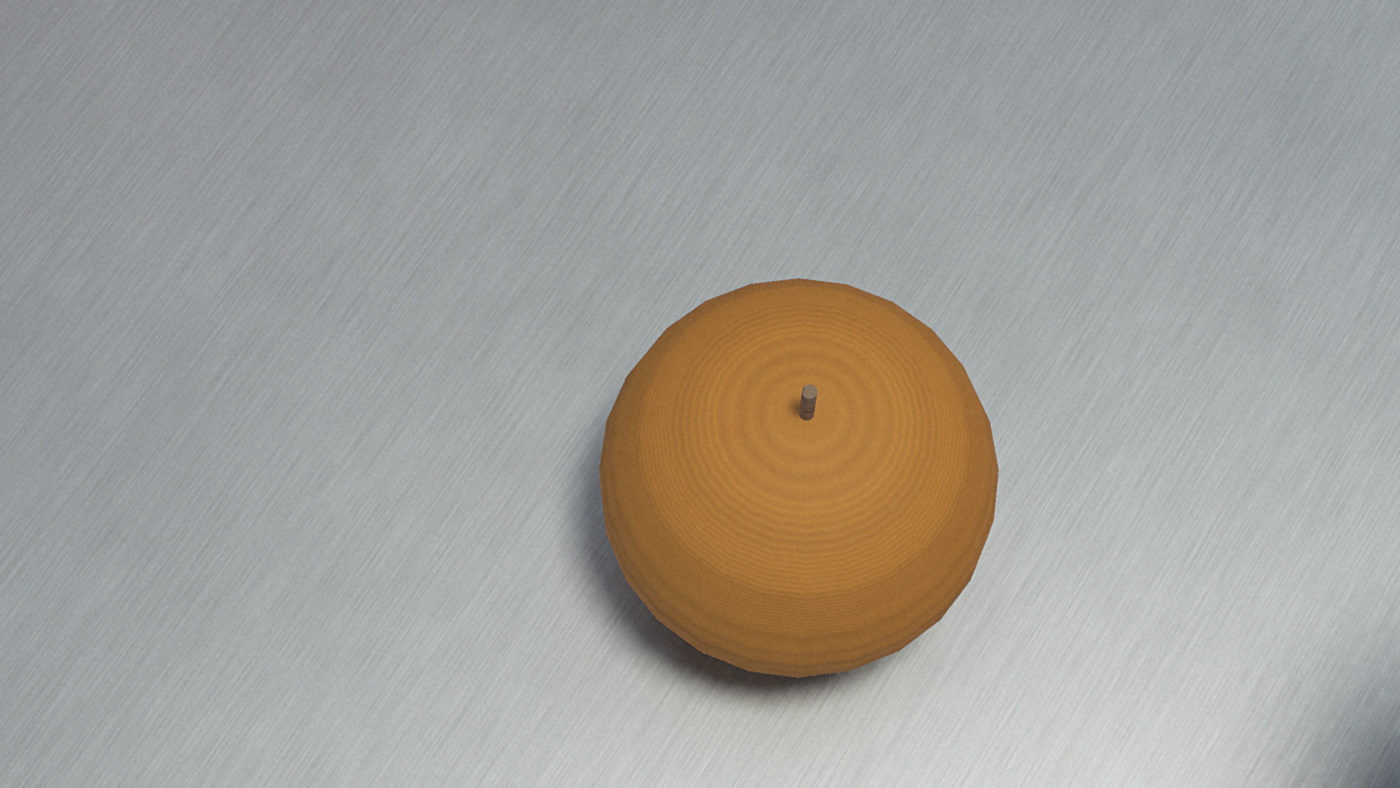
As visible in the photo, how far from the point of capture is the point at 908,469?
46.3 cm

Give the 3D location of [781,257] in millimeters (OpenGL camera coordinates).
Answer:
(16, 26, -542)

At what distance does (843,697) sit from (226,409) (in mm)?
128

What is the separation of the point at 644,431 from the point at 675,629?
3.7 centimetres

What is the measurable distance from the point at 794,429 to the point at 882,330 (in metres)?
0.026

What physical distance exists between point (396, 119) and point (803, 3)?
0.084 metres

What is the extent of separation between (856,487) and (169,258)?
0.157 metres

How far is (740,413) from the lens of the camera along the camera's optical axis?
18.25 inches

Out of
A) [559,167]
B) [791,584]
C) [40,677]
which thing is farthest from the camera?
[559,167]

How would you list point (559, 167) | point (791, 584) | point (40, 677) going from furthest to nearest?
point (559, 167) → point (40, 677) → point (791, 584)

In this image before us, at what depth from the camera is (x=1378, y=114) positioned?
0.555 m

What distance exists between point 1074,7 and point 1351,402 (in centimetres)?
9.7

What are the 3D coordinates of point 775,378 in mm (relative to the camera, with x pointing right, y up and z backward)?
(12, 3, -465)

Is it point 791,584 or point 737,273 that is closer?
point 791,584

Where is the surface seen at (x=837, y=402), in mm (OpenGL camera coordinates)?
(23, -1, -463)

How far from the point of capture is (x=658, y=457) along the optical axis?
46.8 cm

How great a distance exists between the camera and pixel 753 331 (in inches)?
18.57

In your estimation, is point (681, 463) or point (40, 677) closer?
point (681, 463)

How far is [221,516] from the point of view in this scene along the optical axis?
522 mm

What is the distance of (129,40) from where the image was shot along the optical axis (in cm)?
55.7

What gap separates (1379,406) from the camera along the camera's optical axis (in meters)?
0.533

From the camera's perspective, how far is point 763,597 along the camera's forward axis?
1.522 feet
